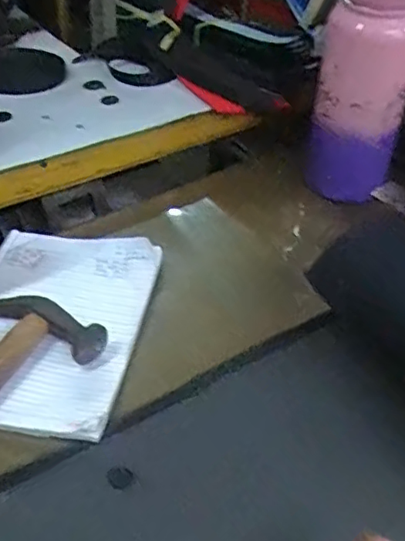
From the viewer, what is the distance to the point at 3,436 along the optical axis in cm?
44.9

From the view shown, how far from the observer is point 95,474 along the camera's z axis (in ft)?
1.351

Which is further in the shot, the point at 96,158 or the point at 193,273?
the point at 96,158

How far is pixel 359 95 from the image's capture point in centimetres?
57.1

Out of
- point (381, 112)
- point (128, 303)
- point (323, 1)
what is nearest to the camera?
point (128, 303)

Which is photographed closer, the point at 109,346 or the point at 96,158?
the point at 109,346

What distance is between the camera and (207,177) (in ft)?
2.400

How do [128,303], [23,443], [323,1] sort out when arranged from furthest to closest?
1. [323,1]
2. [128,303]
3. [23,443]

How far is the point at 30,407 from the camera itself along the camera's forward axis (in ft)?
1.462

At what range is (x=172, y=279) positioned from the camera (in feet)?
1.790

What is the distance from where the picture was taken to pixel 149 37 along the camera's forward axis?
0.751 meters

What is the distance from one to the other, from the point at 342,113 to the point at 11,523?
451 millimetres

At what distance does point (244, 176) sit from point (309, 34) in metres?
0.185

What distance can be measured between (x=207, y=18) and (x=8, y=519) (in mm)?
613

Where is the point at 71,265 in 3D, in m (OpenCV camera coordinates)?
(-0.120, -0.004, 0.543)

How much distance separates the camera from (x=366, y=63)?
0.554 m

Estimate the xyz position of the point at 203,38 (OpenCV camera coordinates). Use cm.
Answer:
(0.1, -29.5, 74.6)

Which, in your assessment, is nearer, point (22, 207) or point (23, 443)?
point (23, 443)

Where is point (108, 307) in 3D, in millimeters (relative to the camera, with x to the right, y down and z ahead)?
(-81, 32, 519)

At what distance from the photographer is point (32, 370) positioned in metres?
0.465

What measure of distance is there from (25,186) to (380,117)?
36.1cm

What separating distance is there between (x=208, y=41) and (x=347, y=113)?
9.91 inches

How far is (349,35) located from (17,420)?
0.436 metres
